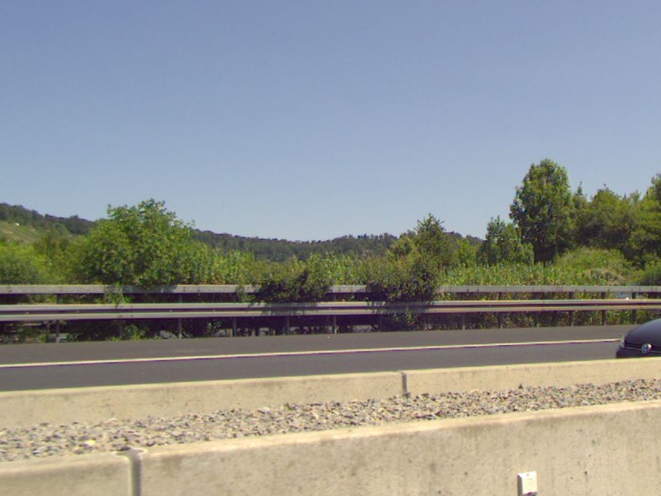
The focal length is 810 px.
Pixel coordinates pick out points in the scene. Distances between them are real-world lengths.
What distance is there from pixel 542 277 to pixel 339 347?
1141 cm

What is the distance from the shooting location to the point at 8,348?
1477 centimetres

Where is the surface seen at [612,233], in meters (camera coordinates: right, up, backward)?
(22.22, 1.12, -62.47)

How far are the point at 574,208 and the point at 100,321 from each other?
52.8 m

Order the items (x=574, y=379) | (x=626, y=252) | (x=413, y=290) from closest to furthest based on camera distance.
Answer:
1. (x=574, y=379)
2. (x=413, y=290)
3. (x=626, y=252)

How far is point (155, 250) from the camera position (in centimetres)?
1914

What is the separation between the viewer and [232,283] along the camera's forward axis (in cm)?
1946

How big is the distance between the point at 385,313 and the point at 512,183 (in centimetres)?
4900

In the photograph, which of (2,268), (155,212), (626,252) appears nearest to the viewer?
(2,268)

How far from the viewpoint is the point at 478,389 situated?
20.0ft

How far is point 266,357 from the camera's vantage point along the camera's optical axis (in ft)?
44.8

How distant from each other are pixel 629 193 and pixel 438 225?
56.4 feet

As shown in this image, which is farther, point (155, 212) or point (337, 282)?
point (337, 282)

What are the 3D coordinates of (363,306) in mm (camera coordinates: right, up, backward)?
(862, -1457, -20756)

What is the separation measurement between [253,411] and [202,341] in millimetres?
11191

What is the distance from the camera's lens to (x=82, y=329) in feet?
60.9

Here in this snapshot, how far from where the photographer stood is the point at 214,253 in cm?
2030

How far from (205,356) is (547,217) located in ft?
178

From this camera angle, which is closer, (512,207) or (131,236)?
(131,236)

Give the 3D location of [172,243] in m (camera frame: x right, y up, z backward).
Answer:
(-3.61, 0.10, -18.98)

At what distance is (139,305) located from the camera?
18.3 meters

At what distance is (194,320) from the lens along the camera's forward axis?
19816mm

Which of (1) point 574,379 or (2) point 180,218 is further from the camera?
(2) point 180,218
